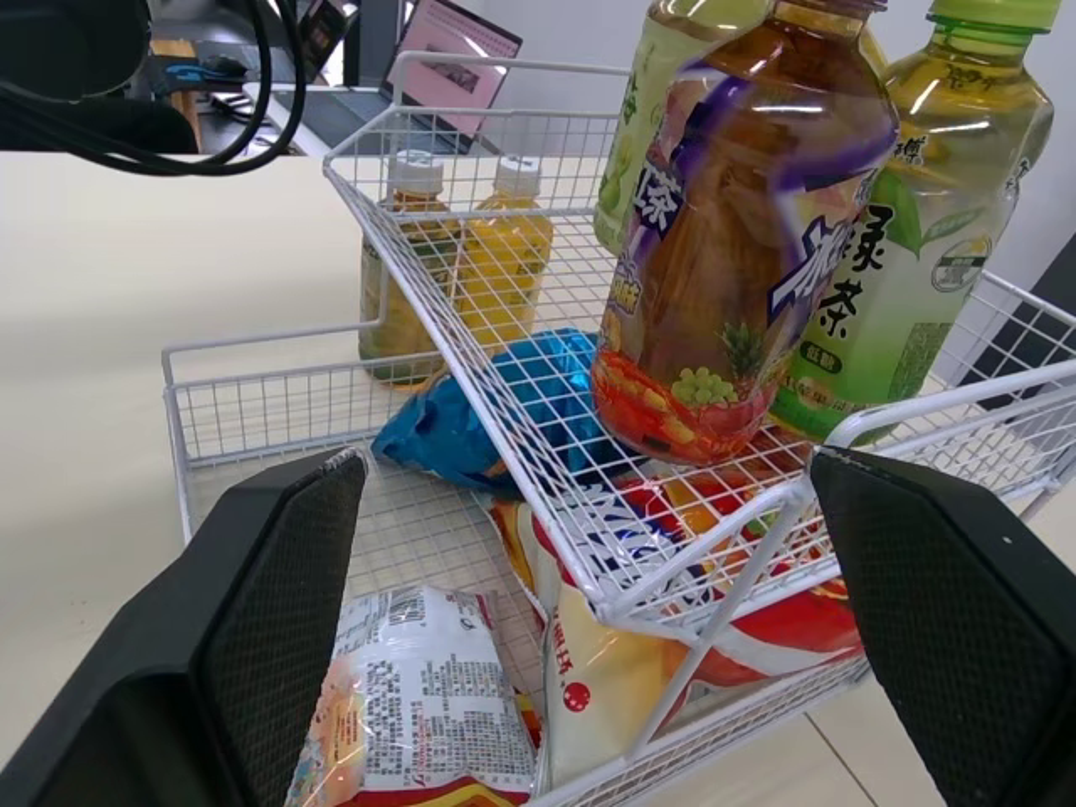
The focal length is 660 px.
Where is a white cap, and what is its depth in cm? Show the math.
Position in the image: (516, 177)
Opposite edges: (496, 175), (540, 175)
Size in the image = 540 - 496 = 44 px
Physical size: about 2.6 cm
Depth = focal length * physical size / size in the image = 660 * 2.6 / 44 = 39.0 cm
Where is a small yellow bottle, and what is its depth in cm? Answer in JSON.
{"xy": [506, 247], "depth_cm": 40.2}
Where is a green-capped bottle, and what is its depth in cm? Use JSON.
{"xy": [977, 116], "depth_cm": 19.2}
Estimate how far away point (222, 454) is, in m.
0.37
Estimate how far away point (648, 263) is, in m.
0.19
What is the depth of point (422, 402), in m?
0.35
